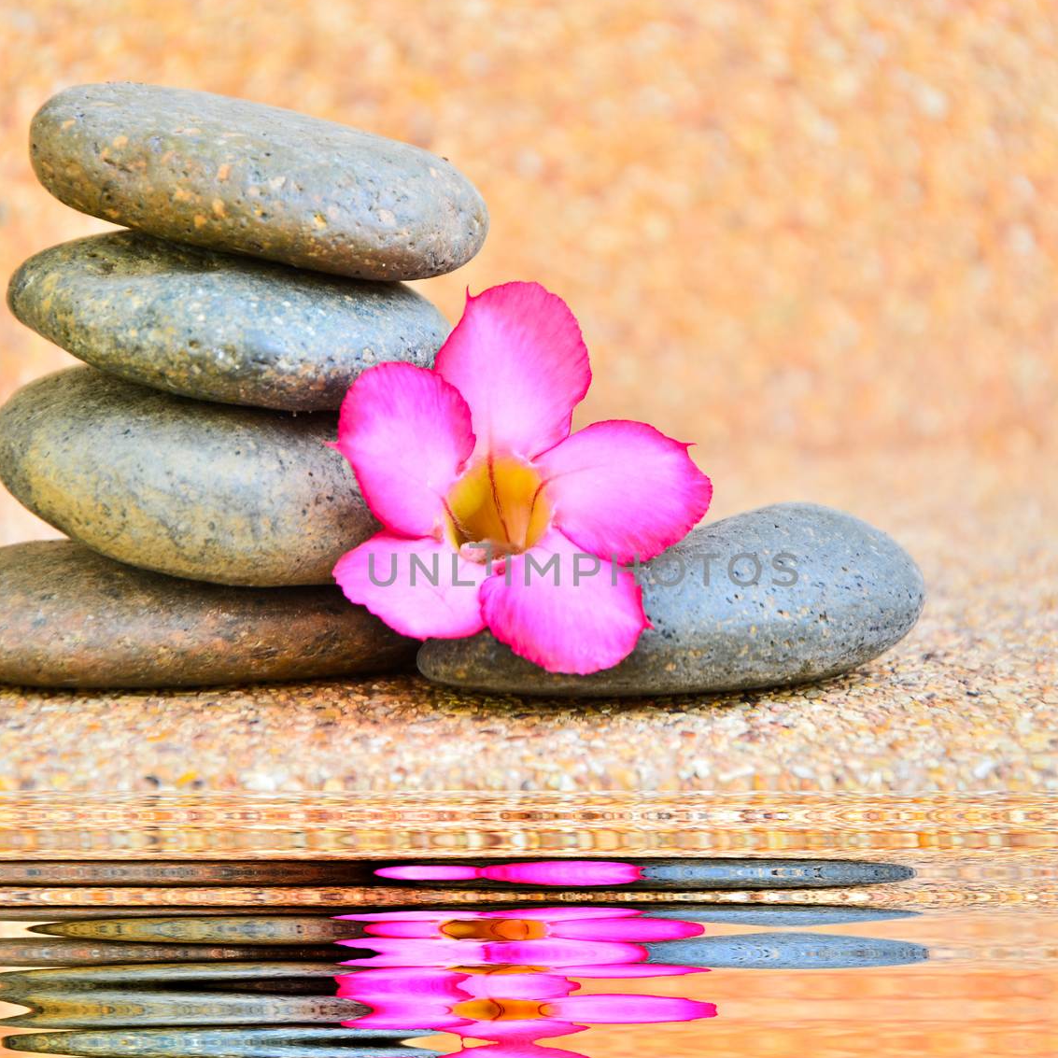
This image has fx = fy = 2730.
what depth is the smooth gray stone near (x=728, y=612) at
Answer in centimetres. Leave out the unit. 46.1
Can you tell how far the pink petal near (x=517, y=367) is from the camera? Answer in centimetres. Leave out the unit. 46.6
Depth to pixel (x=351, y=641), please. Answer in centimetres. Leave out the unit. 48.8
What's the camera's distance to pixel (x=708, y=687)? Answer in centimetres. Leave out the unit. 46.4
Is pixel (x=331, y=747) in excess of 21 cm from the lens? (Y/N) Y
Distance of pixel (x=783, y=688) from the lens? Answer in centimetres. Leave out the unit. 47.8
